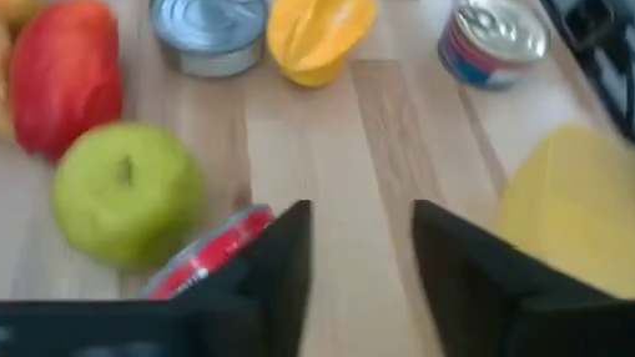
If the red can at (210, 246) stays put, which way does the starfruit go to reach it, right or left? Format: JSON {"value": "left"}
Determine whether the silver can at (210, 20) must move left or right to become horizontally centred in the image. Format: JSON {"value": "right"}
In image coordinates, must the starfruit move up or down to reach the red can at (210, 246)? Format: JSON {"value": "down"}
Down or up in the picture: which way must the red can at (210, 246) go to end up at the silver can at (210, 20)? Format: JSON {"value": "up"}
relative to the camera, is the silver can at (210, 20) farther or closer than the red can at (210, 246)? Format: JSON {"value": "farther"}
